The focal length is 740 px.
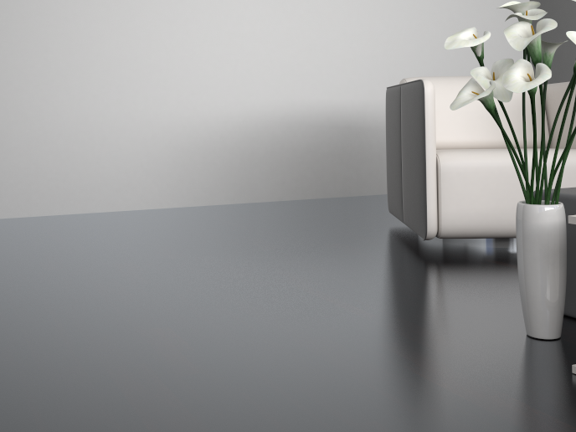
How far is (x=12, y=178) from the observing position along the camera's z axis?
3901 mm

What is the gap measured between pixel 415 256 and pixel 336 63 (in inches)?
86.1

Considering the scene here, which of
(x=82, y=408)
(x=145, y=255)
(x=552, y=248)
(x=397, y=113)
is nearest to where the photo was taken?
(x=82, y=408)

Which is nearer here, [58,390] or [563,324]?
[58,390]

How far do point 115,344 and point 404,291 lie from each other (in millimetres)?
898

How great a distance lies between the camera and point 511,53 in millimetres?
5300

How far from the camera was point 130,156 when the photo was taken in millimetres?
4162

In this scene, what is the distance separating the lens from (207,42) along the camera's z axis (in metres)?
4.28

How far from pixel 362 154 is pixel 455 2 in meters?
1.30

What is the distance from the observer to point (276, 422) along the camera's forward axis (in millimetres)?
1339

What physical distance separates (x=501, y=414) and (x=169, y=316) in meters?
0.94

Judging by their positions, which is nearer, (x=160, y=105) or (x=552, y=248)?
(x=552, y=248)

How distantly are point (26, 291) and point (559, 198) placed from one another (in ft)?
5.11

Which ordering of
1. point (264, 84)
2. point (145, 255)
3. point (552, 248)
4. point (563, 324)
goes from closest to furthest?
point (552, 248) < point (563, 324) < point (145, 255) < point (264, 84)

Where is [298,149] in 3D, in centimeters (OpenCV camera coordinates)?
(7, -41, 463)

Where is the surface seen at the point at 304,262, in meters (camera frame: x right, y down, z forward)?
(0.06, 0.16, 2.71)

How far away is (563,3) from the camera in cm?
680

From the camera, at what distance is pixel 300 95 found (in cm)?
459

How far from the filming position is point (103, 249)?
117 inches

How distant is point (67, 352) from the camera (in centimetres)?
172

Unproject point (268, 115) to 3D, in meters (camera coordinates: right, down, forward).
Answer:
(-0.12, -0.61, 4.51)

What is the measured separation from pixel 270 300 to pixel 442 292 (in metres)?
0.51

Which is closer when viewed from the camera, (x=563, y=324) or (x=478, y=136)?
(x=563, y=324)
